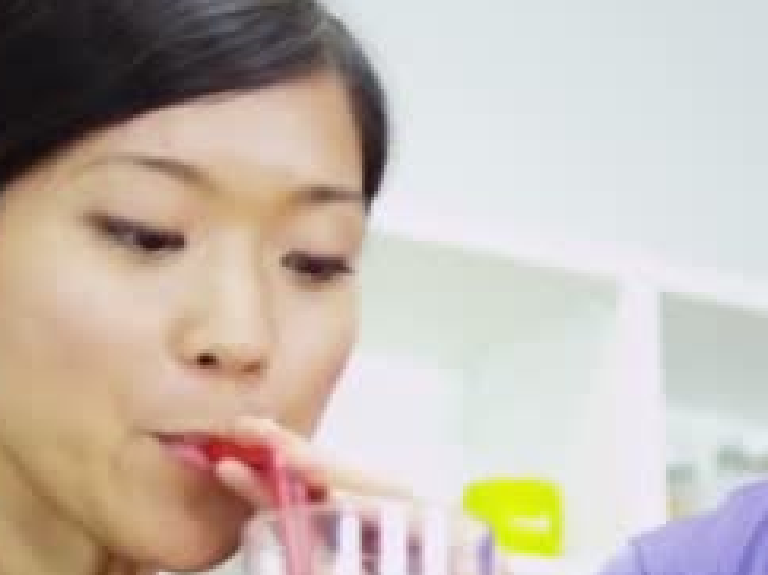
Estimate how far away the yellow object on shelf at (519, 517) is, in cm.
205.7
